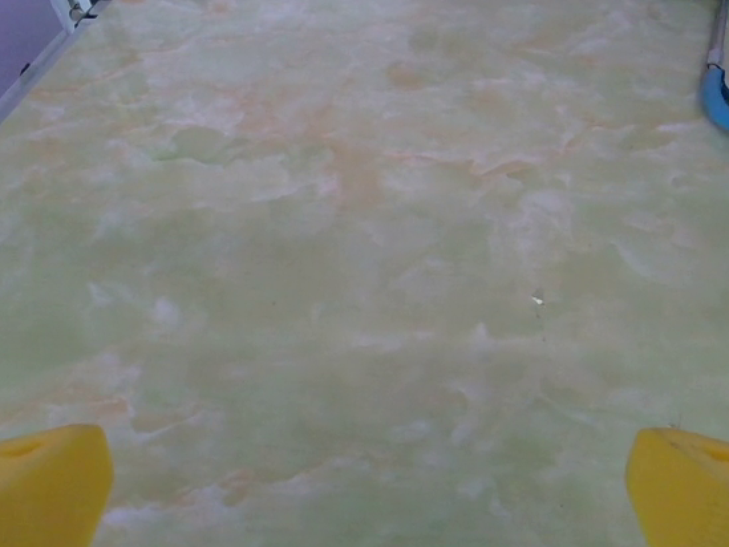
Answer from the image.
In this image, the depth of the spot at (205, 313) is roughly 19.4 cm.
Straight-line distance, the spot at (205, 313) to the spot at (173, 243): 4.1 cm.
The spot at (724, 357) has a depth from the camera of 17.5 cm.
Measured in 3D, the distance from the spot at (719, 507) to the spot at (445, 364) is 10.7 cm.
Seen from the camera, the spot at (445, 364) lies at a depth of 17.7 cm.
